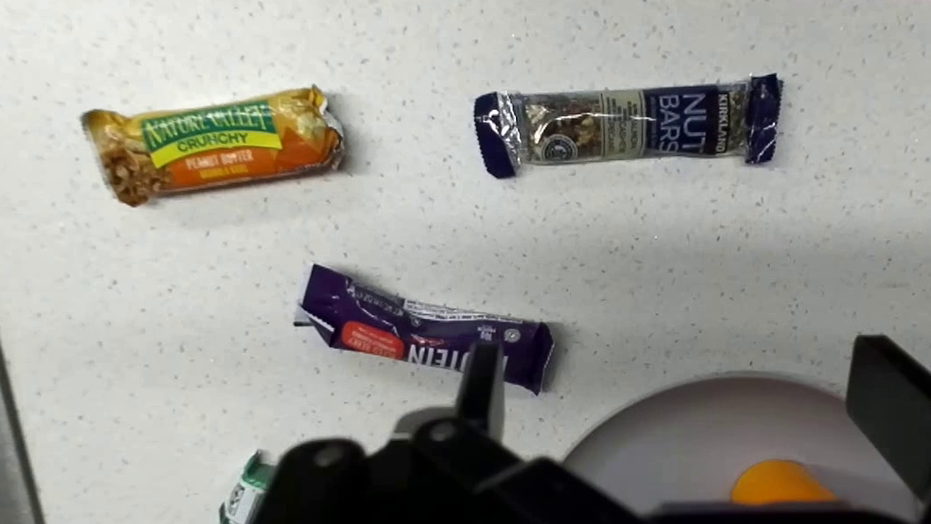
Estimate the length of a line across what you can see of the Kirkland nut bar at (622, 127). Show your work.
Physical size: about 16.1 cm
Opposite edges: (477, 136), (777, 118)
Apparent size = sqrt((777 - 477)^2 + (136 - 118)^2) = 301 px
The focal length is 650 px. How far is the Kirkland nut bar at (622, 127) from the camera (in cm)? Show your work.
Distance = focal length * physical size / apparent size = 650 * 16.1 / 301 = 34.8 cm
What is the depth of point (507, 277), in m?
0.38
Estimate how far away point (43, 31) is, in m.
0.34
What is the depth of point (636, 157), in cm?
35.8
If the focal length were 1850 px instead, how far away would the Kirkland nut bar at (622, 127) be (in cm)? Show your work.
Distance = focal length * physical size / apparent size = 1850 * 16.1 / 301 = 99.0 cm
